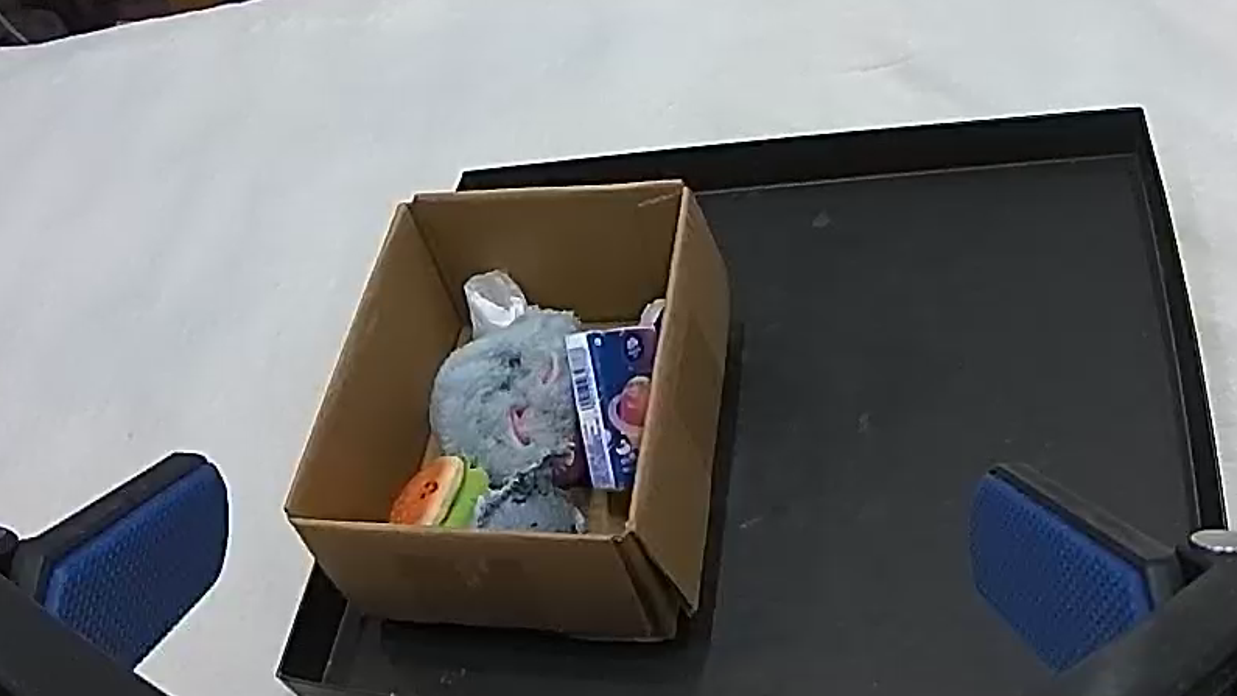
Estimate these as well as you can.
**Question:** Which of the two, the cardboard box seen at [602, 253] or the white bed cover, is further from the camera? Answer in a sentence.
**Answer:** The white bed cover sits farther back.

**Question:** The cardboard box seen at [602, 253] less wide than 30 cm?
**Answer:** yep

